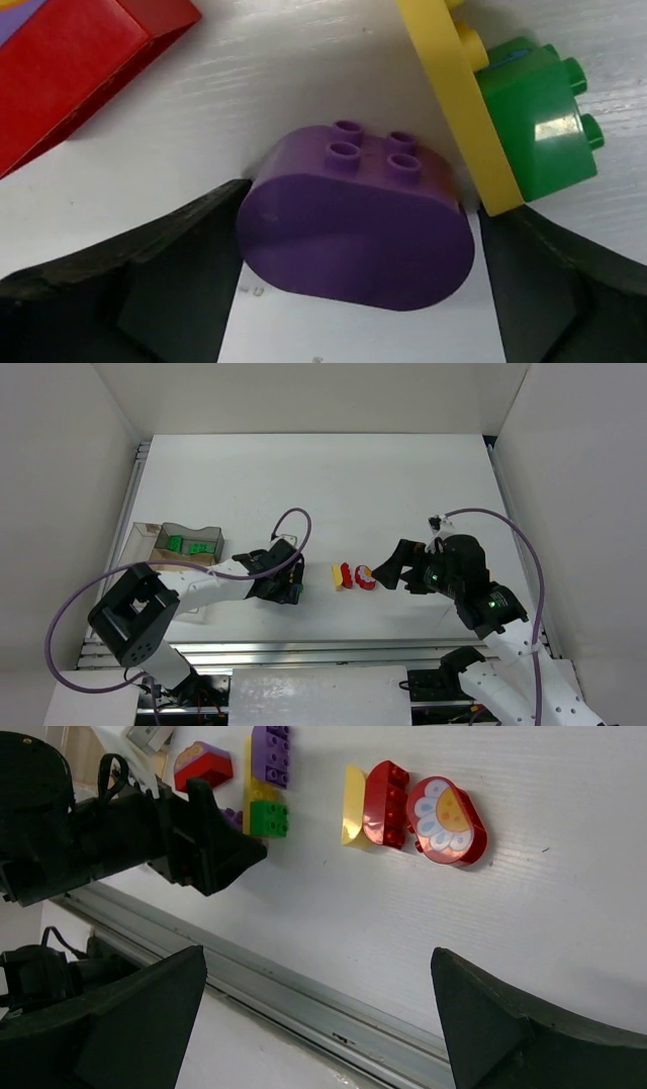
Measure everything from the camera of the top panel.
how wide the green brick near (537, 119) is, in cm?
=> 2.0
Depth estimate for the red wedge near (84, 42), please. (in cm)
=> 10.2
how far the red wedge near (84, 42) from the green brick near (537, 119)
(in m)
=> 0.104
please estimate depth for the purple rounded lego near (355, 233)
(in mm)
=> 120
